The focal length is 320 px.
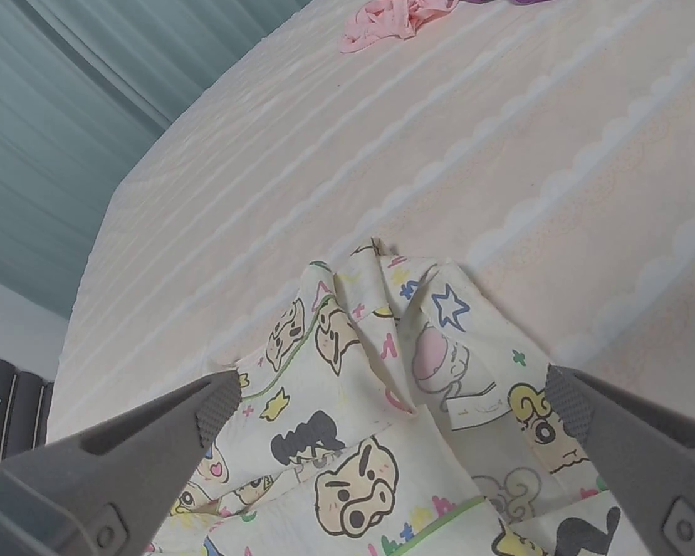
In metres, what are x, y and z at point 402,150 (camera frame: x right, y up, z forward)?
(0.045, 0.106, 0.254)

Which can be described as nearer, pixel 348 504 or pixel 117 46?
pixel 348 504

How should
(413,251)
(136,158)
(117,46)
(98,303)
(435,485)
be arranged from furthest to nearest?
1. (136,158)
2. (117,46)
3. (98,303)
4. (413,251)
5. (435,485)

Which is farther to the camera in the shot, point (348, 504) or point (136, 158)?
point (136, 158)

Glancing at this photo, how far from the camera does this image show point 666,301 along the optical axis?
108mm

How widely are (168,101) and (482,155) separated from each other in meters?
1.571

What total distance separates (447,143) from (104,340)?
1.939 feet

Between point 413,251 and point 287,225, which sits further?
point 287,225

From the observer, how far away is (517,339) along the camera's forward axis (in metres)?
0.146

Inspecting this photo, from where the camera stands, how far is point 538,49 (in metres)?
0.207

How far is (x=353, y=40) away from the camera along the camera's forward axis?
42.2 centimetres

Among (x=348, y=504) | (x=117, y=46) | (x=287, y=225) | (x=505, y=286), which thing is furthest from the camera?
(x=117, y=46)

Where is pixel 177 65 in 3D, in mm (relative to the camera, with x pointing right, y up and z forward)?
(-784, 892, 1163)

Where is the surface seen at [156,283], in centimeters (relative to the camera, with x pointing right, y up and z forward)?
(-27.0, -1.5, 43.5)

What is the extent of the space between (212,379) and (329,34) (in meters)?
0.665

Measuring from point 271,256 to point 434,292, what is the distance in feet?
0.544

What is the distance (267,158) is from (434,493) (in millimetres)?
394

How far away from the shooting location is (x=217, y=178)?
18.52 inches

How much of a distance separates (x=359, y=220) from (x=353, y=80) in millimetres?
234

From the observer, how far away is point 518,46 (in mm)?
222

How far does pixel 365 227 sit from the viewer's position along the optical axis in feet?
0.791

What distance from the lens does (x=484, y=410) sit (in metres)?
0.145

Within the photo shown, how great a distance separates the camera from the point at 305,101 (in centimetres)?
41.8
